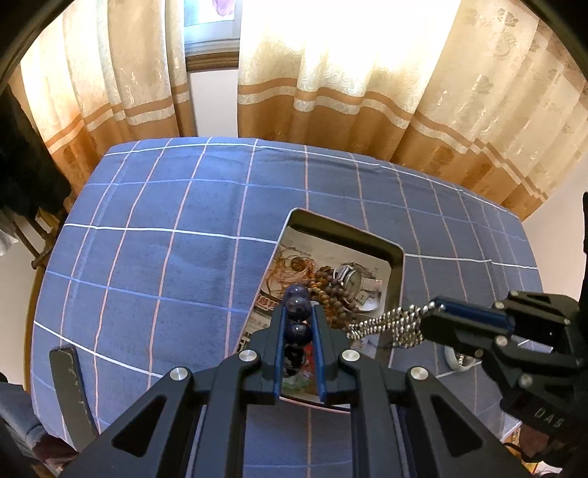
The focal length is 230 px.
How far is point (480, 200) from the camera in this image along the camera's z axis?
422 millimetres

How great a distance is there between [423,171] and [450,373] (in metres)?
0.78

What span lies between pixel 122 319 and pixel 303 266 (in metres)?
0.24

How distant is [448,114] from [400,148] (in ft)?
0.78

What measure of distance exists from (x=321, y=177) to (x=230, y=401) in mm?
343

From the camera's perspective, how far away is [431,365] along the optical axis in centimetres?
23.6

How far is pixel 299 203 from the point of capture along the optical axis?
320 millimetres

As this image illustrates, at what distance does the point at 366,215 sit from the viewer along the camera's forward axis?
1.087ft

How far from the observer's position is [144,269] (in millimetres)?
240

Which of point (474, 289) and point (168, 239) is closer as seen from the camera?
point (168, 239)

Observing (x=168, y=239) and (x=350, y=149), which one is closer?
(x=168, y=239)

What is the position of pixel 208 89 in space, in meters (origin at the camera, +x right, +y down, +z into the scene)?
(-0.293, -0.549, 0.571)

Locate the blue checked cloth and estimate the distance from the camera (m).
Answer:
(165, 239), 0.263 m

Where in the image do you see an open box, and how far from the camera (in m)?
(395,253), 0.267 m

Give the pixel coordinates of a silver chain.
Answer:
(390, 323)

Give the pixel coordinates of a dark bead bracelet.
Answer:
(298,312)

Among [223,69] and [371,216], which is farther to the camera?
[223,69]

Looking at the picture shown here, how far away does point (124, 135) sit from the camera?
51.7 centimetres

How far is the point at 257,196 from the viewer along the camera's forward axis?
1.031 ft

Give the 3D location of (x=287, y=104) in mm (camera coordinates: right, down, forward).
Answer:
(-27, -476, 611)

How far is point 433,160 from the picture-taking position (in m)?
0.70
